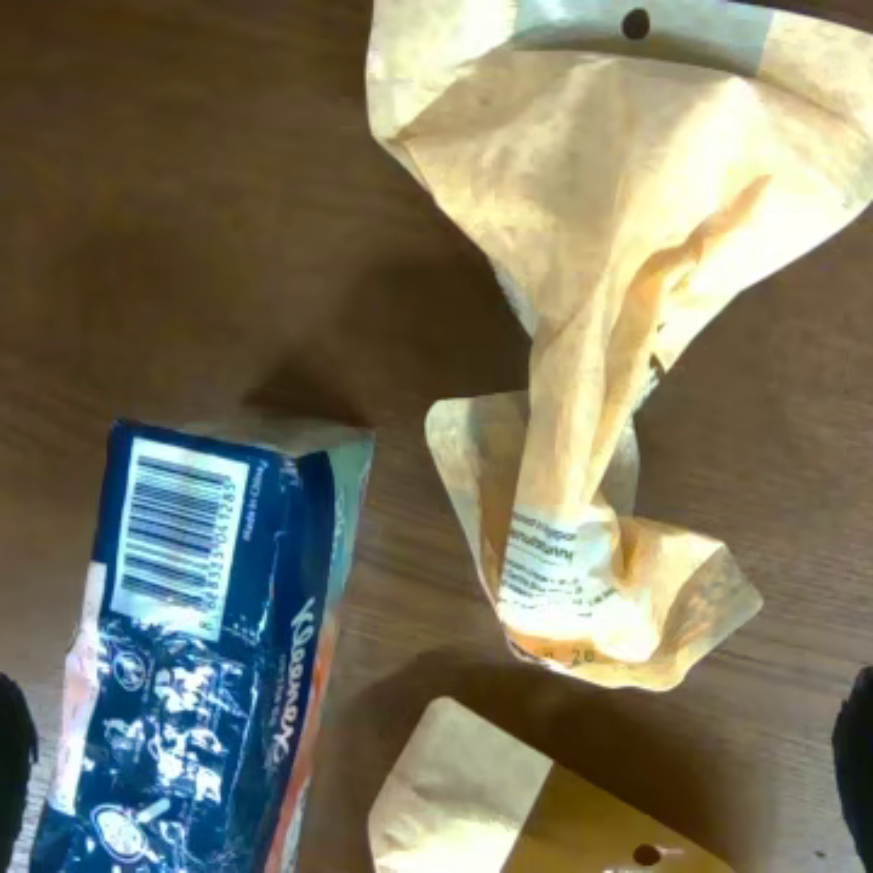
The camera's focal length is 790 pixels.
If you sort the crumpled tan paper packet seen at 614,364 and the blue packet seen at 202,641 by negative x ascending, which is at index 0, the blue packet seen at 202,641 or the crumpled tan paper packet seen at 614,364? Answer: the crumpled tan paper packet
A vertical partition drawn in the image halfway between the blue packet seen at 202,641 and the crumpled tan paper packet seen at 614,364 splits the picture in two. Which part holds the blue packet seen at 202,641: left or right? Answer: left
